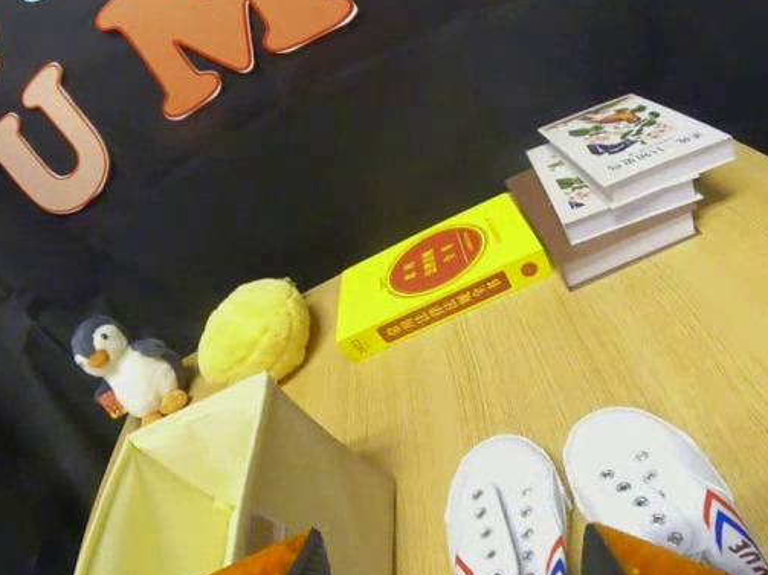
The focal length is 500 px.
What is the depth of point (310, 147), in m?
0.737
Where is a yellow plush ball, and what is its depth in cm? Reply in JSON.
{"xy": [252, 334], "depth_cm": 57.4}
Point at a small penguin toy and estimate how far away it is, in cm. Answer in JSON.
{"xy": [136, 369], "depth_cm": 67.8}
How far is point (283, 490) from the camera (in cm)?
27.7
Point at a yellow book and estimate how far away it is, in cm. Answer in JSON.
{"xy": [469, 258], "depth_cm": 57.2}
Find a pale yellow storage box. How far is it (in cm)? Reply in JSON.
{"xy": [252, 468], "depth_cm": 26.2}
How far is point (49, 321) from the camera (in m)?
0.930
